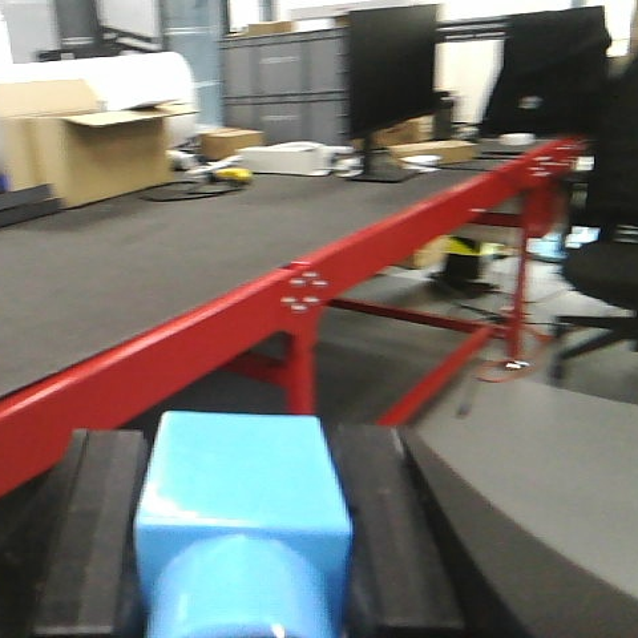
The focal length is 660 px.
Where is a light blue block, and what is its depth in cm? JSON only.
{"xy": [239, 512], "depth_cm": 9.2}
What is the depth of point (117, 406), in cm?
89.6
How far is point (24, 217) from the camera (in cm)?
173.4
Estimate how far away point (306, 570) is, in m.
0.088
